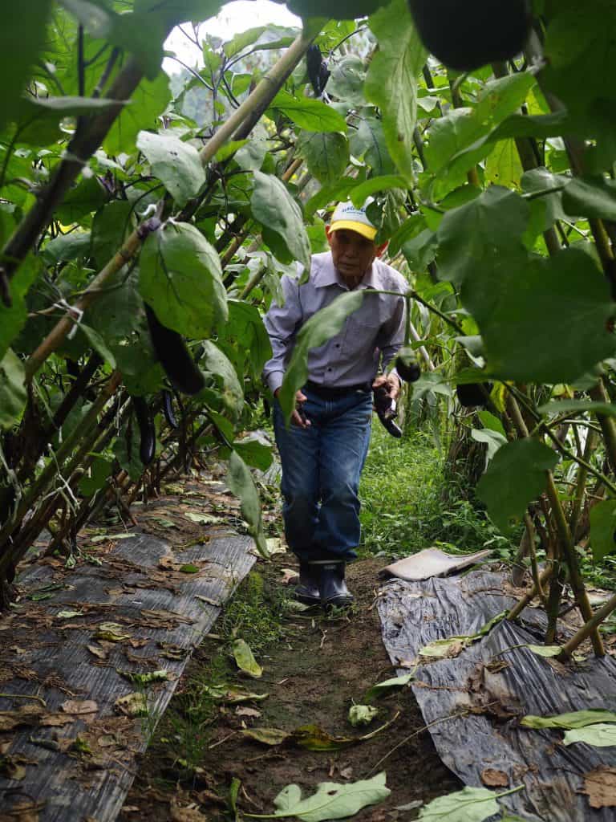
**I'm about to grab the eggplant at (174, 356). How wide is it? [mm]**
75 millimeters

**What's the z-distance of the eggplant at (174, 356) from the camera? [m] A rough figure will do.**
3.29 meters

